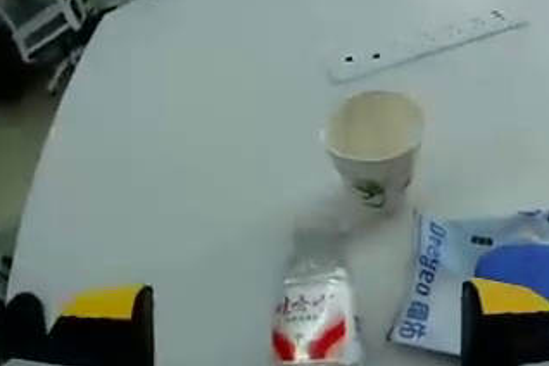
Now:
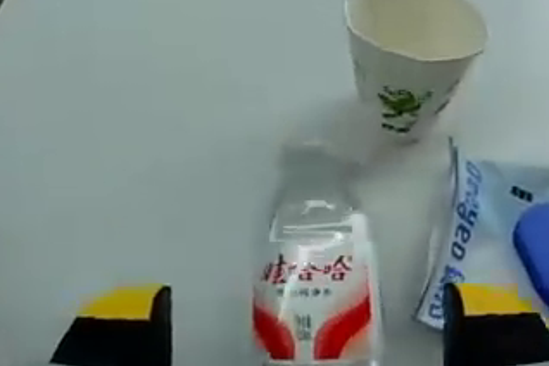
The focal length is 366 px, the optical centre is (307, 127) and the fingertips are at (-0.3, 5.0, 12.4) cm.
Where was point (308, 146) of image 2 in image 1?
[310, 224]
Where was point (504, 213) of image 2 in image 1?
[465, 257]
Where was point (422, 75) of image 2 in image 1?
[381, 170]
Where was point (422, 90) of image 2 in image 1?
[383, 180]
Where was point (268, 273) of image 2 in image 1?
[279, 309]
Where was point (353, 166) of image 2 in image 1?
[340, 234]
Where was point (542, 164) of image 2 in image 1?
[502, 214]
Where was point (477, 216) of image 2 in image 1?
[438, 262]
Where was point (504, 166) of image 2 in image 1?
[466, 222]
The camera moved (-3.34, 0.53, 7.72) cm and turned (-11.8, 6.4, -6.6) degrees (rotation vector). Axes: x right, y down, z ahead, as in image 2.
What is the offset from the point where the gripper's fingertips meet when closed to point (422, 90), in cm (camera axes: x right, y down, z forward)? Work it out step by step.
In image 1: (383, 180)
Lens distortion: small
Corrected for the turn = (383, 180) rotated by (11.8, -6.4, 6.6) degrees = (338, 110)
Parallax in x = 338 - 422 = -84 px
Pixels from centre = 338 - 307 = 31 px
Depth = (focal length × move right - pixels from centre × move ahead) / parallax = (366 × (-3.34) - 31 × 7.72) / (-84) = (-1222.44 - 239.32) / (-84) = -1461.76 / (-84) = 17.4 cm
Right of the camera ≈ 5.7 cm
Down from the camera ≈ -1.8 cm
Offset = (right, down, depth) - fingertips = (5.7, -1.8, 17.4) - (-0.3, 5.0, 12.4) = (6.0, -6.8, 5.0) cm
If I closed now, would that point be between the fingertips? no
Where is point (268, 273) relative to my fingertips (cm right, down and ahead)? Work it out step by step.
In image 1: (279, 309)
Lens distortion: too large to triangulate
Estimated depth ≈ 13.0 cm
Right of the camera ≈ -1.5 cm
Down from the camera ≈ 5.5 cm
Offset = (right, down, depth) - fingertips = (-1.5, 5.5, 13.0) - (-0.3, 5.0, 12.4) = (-1.2, 0.5, 0.6) cm
If I closed now, would that point be between the fingertips? maybe
